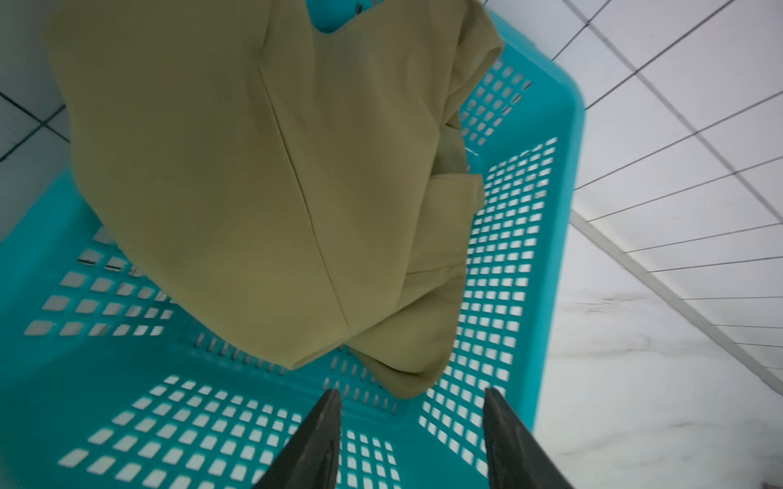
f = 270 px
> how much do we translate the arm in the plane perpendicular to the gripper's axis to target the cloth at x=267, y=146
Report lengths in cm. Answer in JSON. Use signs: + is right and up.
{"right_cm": -7.8, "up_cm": 6.4}
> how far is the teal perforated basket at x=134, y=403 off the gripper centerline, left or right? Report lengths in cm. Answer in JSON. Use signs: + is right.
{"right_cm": -14.4}
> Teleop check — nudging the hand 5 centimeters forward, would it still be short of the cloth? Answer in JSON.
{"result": true}
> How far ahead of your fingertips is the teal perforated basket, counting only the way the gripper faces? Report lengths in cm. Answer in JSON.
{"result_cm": 3.4}
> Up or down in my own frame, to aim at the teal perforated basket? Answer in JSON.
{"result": "down"}
